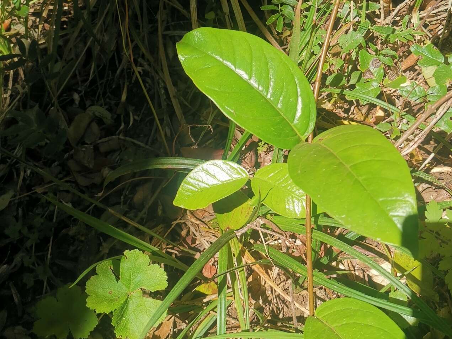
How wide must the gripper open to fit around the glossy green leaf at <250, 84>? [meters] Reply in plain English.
Measured across, the glossy green leaf at <250, 84> comes to 0.047 meters.
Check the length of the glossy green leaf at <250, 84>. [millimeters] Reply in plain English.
The longest measurement of the glossy green leaf at <250, 84> is around 88 millimeters.
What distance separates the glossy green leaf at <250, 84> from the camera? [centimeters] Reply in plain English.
The glossy green leaf at <250, 84> sits 29.0 centimeters from the camera.
